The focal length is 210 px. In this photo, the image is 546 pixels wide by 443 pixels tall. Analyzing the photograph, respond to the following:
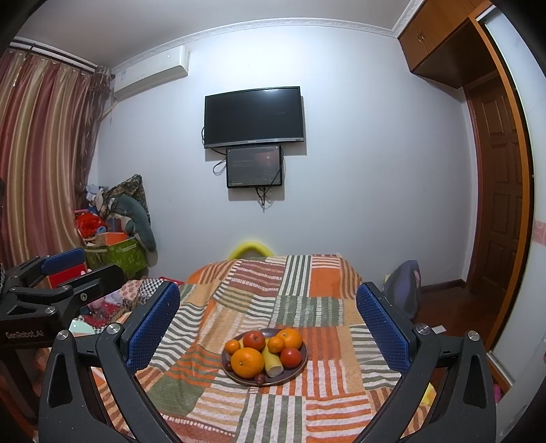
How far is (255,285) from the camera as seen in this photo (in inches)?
28.63

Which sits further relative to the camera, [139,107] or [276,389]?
[139,107]

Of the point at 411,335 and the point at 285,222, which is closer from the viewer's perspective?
the point at 411,335

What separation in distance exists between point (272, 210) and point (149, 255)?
3.908 feet

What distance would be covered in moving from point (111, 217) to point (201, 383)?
159.4 cm

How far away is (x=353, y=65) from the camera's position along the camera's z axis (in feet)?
4.045

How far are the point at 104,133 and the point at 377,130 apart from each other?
8.480 ft

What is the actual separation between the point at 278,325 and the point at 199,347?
0.242 metres

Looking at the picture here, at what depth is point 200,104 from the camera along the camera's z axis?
143.9 centimetres

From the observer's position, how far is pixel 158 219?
1644 millimetres

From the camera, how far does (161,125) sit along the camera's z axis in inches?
59.19

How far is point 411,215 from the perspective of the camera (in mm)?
1390

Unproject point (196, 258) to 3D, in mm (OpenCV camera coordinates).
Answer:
(-581, 264, 1661)

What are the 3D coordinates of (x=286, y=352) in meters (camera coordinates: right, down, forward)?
(0.039, 0.257, 0.372)

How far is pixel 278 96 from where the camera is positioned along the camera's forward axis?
129.9 centimetres

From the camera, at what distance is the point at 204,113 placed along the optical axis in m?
1.373

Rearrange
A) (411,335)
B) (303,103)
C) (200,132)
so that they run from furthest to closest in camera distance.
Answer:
(200,132) → (303,103) → (411,335)

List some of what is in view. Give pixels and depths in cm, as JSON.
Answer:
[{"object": "pale yellow-green stalk", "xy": [271, 362], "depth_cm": 35.8}, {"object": "striped patchwork cloth", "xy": [324, 392], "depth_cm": 29.7}, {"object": "big orange", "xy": [247, 362], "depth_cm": 34.1}, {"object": "dark round plate", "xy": [300, 367], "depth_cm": 35.1}]
